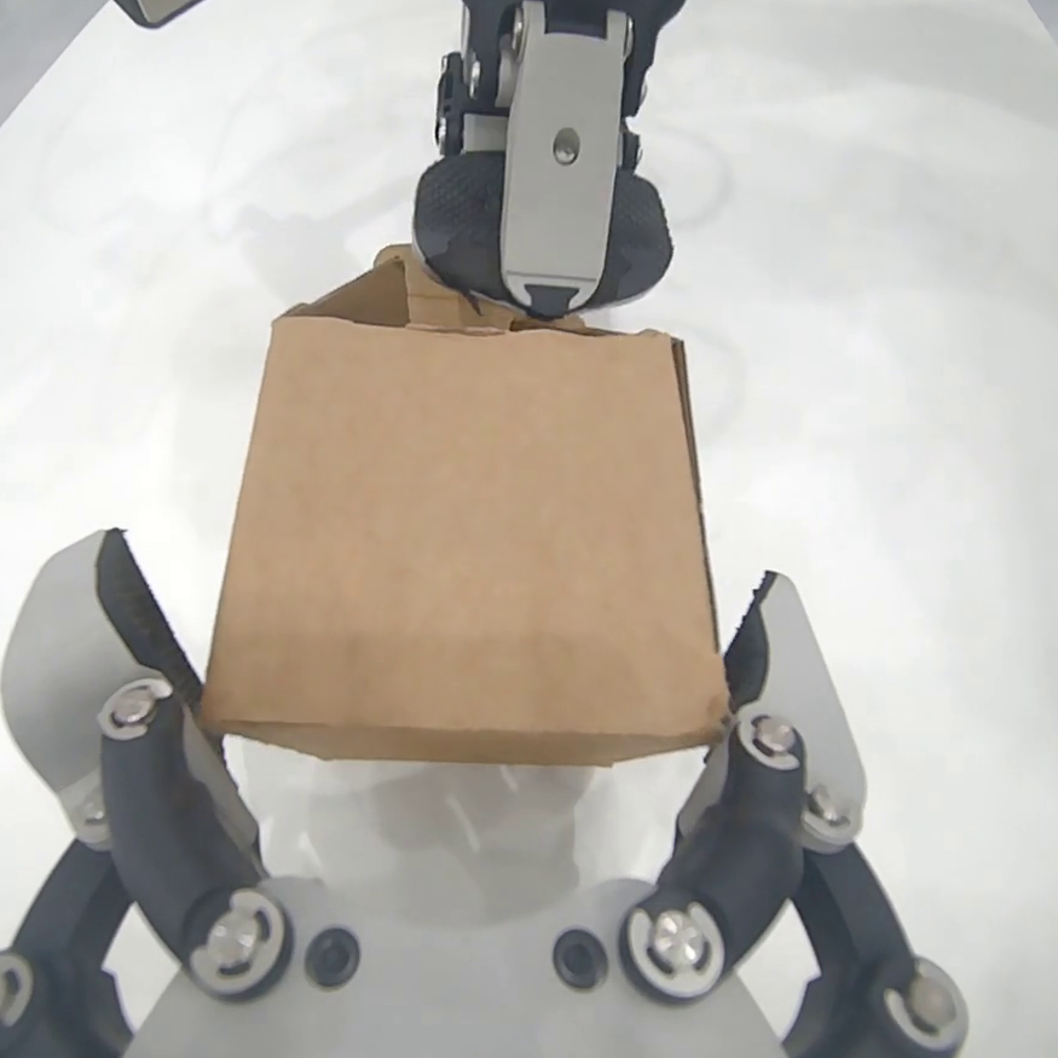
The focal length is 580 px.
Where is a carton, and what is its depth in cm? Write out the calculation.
Location: (463, 507)
Edge pixels: (243, 481), (709, 566)
Size in pixels = √((709 - 243)² + (566 - 481)²) = 474 px
Real size ≈ 8.3 cm
Distance from the camera = focal length · real size / size in pixels = 580 · 8.3 / 474 = 10.2 cm
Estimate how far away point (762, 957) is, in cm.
14.0
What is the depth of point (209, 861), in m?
0.064
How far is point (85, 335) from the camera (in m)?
0.216
